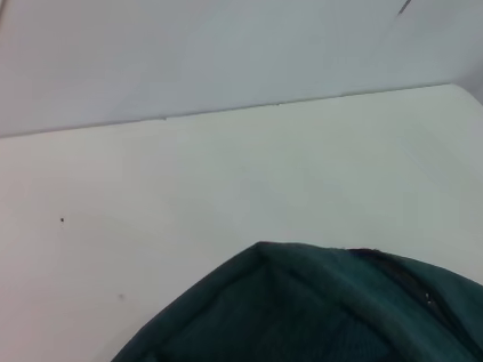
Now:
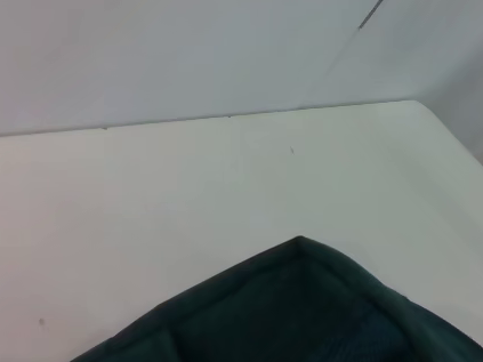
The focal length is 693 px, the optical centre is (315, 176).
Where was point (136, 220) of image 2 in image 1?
[199, 204]
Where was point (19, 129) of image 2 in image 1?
[89, 123]
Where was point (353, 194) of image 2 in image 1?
[399, 176]
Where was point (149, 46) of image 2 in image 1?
[204, 39]
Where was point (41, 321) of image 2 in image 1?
[122, 296]
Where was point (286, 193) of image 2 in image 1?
[335, 176]
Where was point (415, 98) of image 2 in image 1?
[454, 82]
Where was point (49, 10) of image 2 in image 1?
[116, 9]
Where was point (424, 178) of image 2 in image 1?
[467, 159]
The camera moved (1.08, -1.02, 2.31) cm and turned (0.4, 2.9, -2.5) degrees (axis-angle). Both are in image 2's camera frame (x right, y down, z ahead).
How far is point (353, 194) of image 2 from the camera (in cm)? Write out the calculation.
Same point in image 1: (399, 176)
Lens distortion: small
Corrected for the turn = (399, 176) rotated by (-0.4, -2.9, 2.5) degrees = (363, 184)
Parallax in x = 363 − 353 = 10 px
Pixels from centre = 363 − 315 = 48 px
Depth = (focal length × move right − pixels from centre × move ahead) / parallax = (693 × 1.08 − 48 × 2.31) / 10 = (748.44 − 110.88) / 10 = 637.56 / 10 = 63.8 cm
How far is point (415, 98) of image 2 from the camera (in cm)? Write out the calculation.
Same point in image 1: (454, 82)
Lens distortion: small
Corrected for the turn = (454, 82) rotated by (-0.4, -2.9, 2.5) degrees = (422, 93)
Parallax in x = 422 − 415 = 7 px, too small to triangulate
Estimated depth ≈ 88.0 cm
